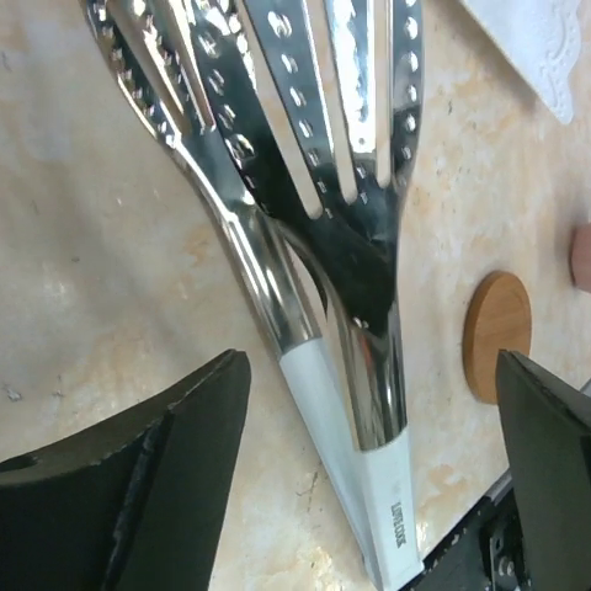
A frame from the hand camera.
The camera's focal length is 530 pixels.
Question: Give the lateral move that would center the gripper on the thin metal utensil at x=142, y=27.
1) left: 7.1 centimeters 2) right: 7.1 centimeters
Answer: 1)

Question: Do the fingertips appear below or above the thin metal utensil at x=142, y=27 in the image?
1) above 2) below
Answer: 2)

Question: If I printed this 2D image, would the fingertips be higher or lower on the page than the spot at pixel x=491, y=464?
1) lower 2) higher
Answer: 2)

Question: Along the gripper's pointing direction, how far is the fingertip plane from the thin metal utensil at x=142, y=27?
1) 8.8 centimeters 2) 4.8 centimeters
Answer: 1)

